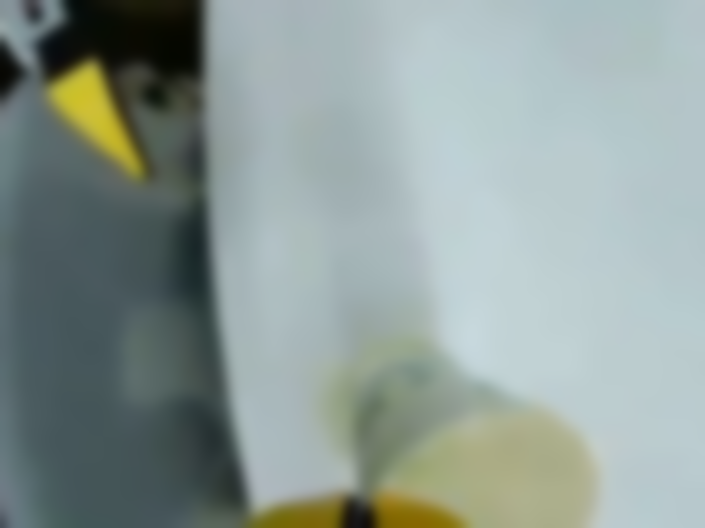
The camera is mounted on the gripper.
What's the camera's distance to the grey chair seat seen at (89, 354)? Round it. ~27 centimeters
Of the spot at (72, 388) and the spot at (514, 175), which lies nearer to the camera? the spot at (72, 388)
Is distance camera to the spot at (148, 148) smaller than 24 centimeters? no
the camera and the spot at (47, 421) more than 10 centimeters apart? yes
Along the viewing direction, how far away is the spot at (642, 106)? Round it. ~32 centimeters
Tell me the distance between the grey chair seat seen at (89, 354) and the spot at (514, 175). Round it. ~34 centimeters
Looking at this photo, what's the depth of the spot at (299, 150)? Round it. ~34 centimeters
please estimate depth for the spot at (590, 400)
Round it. ~29 centimeters
